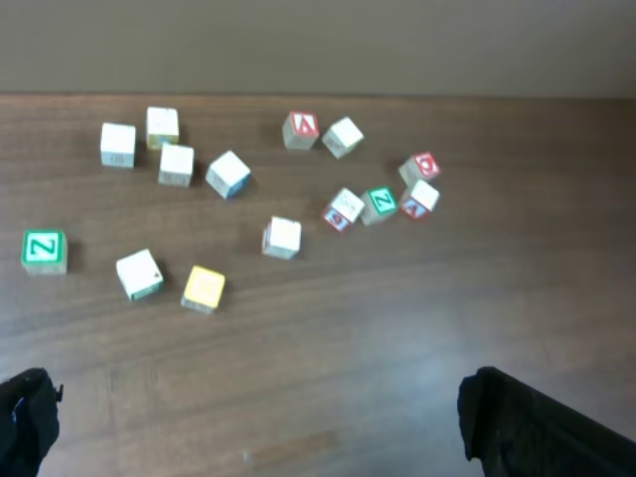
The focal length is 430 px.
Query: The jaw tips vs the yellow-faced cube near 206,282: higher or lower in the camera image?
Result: Lower.
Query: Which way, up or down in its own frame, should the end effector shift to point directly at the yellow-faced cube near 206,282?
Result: Down.
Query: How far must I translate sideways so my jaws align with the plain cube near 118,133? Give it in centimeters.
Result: 13.8 cm to the left.
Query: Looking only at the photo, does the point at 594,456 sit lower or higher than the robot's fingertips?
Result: Lower.
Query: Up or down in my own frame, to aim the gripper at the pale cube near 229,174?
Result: Down.
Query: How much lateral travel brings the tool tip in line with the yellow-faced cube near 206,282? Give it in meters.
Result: 0.051 m to the left.
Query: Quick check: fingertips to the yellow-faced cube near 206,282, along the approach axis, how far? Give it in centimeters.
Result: 25.0 cm.
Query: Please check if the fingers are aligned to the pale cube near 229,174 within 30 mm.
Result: No.
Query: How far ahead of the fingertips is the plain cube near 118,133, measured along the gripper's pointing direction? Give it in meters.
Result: 0.336 m.
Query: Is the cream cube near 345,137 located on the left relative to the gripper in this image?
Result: No.
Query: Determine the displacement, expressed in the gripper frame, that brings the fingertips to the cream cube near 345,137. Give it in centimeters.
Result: 9.0 cm to the right, 3.7 cm down and 41.4 cm forward.
